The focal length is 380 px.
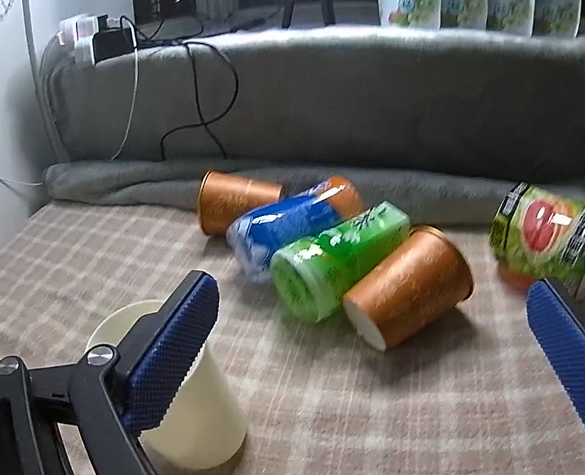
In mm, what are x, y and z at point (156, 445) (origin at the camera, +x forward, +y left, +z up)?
(189, 85, -124)

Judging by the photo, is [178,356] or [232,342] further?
[232,342]

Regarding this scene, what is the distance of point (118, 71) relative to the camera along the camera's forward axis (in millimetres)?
449

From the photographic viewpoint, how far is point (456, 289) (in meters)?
0.258

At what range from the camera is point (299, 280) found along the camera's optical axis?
0.922 feet

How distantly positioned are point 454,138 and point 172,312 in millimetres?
368

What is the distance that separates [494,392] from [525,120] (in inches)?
11.25

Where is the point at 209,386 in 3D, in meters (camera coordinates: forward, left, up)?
(0.190, 0.047, -0.081)

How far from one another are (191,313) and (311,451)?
17.0cm

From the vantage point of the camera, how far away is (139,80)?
44.6cm

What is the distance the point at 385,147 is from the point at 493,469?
1.106 ft

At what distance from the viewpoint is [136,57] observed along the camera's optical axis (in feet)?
1.418

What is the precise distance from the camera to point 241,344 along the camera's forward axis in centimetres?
30.3

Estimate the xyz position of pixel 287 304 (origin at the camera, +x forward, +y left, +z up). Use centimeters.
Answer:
(31.9, 0.5, -5.6)

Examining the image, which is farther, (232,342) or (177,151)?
(177,151)

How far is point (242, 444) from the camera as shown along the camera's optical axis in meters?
0.228

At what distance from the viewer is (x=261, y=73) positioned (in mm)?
394

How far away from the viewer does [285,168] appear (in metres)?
0.433

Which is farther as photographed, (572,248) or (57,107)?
(57,107)

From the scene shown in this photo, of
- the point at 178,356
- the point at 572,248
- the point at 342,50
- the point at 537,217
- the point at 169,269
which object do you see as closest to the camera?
the point at 178,356

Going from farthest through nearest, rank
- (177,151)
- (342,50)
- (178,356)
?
(177,151)
(342,50)
(178,356)

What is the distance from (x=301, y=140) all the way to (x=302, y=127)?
16 millimetres

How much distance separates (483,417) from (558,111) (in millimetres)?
323
